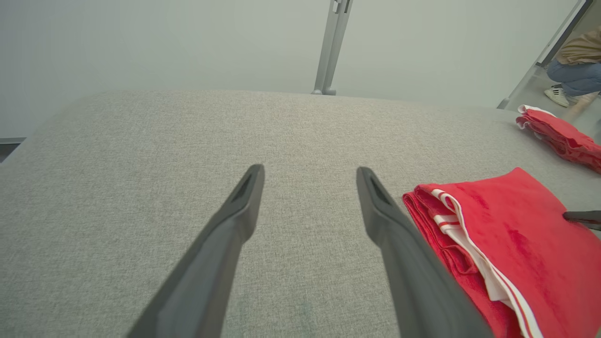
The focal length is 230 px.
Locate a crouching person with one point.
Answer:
(577, 70)

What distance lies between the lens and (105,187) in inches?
8.63

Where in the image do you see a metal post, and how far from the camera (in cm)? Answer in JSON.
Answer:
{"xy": [331, 46], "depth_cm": 66.4}

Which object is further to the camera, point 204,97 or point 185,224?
point 204,97

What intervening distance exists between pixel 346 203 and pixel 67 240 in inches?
9.83

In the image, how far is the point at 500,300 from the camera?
7.23 inches

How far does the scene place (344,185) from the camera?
0.26m

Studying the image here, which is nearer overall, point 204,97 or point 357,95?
point 204,97

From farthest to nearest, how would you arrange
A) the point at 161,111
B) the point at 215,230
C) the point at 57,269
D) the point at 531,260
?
the point at 161,111, the point at 531,260, the point at 57,269, the point at 215,230

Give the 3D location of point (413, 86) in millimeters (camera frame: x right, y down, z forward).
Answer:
(421, -278, 831)

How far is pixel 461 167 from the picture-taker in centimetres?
31.9

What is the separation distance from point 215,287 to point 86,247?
0.629ft

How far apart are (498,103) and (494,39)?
35.7 centimetres

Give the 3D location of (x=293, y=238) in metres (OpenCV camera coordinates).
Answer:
(-0.005, 0.070, 0.208)

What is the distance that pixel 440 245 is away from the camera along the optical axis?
0.705ft

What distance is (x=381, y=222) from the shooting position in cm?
7.6

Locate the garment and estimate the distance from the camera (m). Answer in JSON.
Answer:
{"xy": [516, 244], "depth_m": 0.218}

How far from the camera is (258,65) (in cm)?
64.4

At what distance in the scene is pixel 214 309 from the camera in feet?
0.20

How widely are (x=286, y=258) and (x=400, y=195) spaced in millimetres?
150
